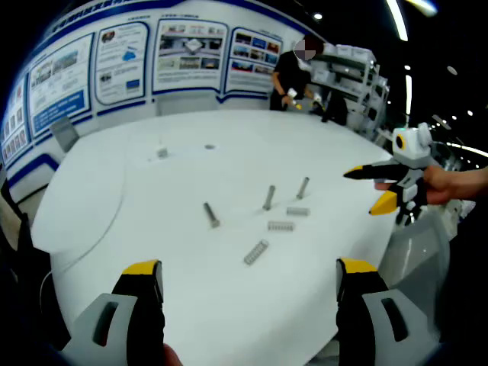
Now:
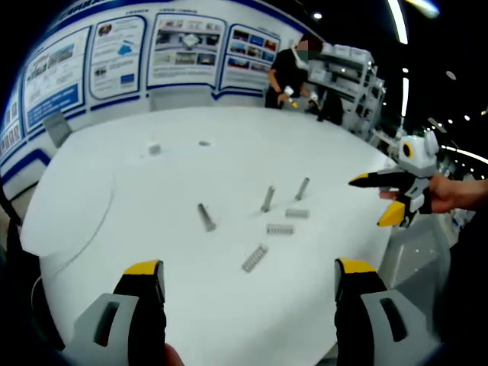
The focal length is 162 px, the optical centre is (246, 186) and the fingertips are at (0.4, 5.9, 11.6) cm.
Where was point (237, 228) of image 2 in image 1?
[239, 225]
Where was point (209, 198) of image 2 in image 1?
[213, 198]
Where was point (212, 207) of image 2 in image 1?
[216, 206]
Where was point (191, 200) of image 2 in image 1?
[196, 200]
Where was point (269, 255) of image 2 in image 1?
[270, 251]
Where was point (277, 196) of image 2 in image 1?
[278, 195]
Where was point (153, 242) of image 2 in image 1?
[159, 240]
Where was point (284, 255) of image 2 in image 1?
[284, 251]
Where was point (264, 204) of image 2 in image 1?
[266, 203]
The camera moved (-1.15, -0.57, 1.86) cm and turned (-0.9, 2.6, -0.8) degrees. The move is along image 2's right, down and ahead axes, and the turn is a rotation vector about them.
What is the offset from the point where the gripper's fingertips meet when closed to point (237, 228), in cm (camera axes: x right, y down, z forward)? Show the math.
Match in image 1: (239, 225)
Lens distortion: small
Corrected for the turn = (239, 225) rotated by (0.9, -2.6, 0.8) degrees = (231, 222)
Disparity in x = 231 - 237 = -6 px, too small to triangulate
Estimated depth ≈ 28.0 cm
Right of the camera = (x - centre x) · depth / focal length = (237 - 246) · 28.0 / 162 = -1.6 cm
Down from the camera = (y - centre y) · depth / focal length = (228 - 186) · 28.0 / 162 = 7.3 cm
Offset = (right, down, depth) - fingertips = (-1.6, 7.3, 28.0) - (0.4, 5.9, 11.6) = (-2.0, 1.4, 16.4) cm
Is that point where the fingertips would close? no
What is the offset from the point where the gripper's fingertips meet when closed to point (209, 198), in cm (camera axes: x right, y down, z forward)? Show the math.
Match in image 1: (213, 198)
Lens distortion: small
Corrected for the turn = (213, 198) rotated by (0.9, -2.6, 0.8) degrees = (205, 195)
Disparity in x = 205 - 209 = -4 px, too small to triangulate
Estimated depth ≈ 32.4 cm
Right of the camera ≈ -7.6 cm
Down from the camera ≈ 2.4 cm
Offset = (right, down, depth) - fingertips = (-7.6, 2.4, 32.4) - (0.4, 5.9, 11.6) = (-8.0, -3.5, 20.8) cm
Is that point where the fingertips would close? no
